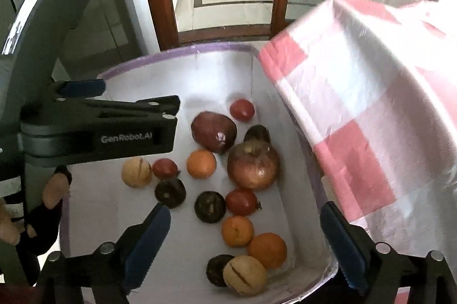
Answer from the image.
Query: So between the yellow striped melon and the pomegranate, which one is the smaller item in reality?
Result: the yellow striped melon
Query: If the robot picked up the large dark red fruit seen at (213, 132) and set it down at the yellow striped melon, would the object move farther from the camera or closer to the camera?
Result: closer
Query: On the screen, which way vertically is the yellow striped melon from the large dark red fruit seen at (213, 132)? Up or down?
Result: down
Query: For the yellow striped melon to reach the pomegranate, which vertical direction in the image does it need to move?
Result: up
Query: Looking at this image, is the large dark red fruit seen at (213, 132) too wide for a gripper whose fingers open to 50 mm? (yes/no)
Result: yes
